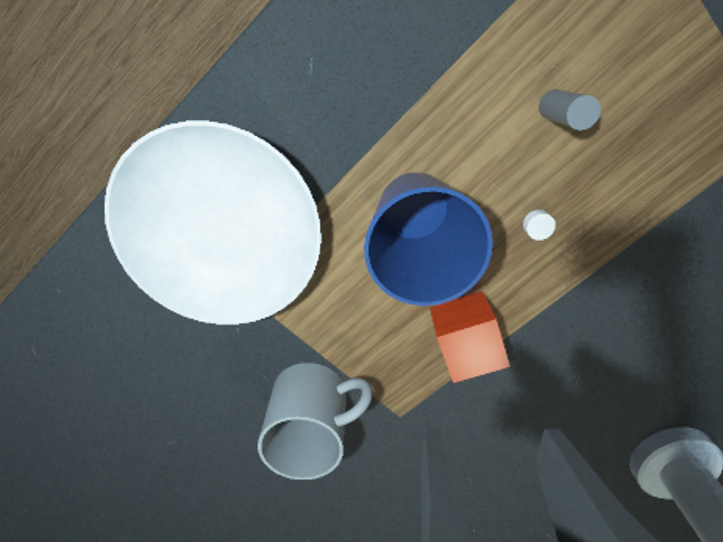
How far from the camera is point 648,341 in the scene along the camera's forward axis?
45.9cm

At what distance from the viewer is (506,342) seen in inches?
18.17

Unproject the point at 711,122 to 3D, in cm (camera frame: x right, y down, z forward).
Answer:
(27.8, -11.8, 37.2)

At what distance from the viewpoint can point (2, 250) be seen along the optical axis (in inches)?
44.34

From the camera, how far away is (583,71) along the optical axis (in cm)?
35.7

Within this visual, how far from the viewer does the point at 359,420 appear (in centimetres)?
50.6

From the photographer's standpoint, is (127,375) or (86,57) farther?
(86,57)

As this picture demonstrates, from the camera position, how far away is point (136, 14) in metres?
0.91

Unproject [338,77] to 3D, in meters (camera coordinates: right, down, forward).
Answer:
(-0.018, -0.149, 0.361)

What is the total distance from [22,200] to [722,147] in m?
1.28

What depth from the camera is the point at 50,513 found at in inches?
22.53

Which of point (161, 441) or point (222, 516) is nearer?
point (161, 441)

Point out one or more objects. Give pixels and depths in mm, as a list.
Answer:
- cylinder (570, 108): 314 mm
- cap (539, 224): 396 mm
- block (469, 336): 397 mm
- mug (308, 439): 476 mm
- cup (427, 241): 402 mm
- bowl (213, 222): 406 mm

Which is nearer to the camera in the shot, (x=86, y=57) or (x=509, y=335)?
(x=509, y=335)

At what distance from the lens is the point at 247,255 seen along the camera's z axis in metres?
0.42

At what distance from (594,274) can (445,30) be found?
250mm

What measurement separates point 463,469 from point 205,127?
0.45 meters

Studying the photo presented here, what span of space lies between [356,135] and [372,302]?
0.15 meters
